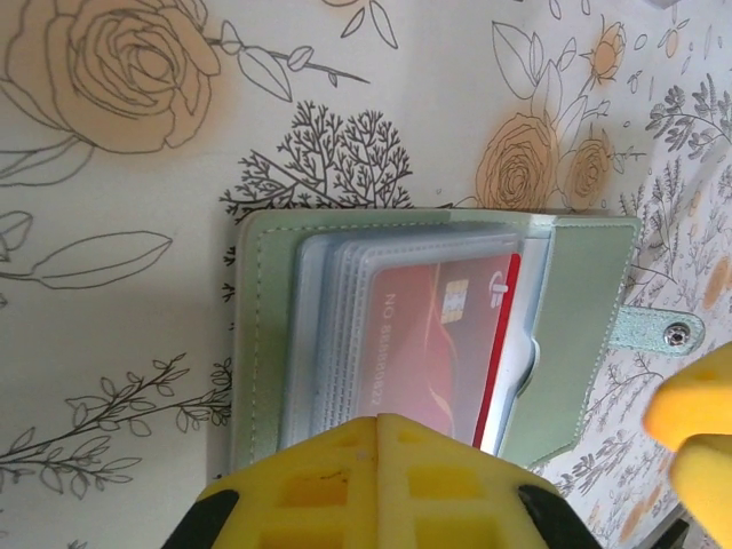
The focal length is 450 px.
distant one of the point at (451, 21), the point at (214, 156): the point at (451, 21)
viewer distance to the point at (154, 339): 0.082 m
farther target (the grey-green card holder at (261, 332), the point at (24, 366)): the grey-green card holder at (261, 332)
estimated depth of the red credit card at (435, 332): 0.109 m
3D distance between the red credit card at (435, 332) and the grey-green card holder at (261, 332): 0.042 m
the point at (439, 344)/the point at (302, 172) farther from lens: the point at (439, 344)
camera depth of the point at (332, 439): 0.079 m
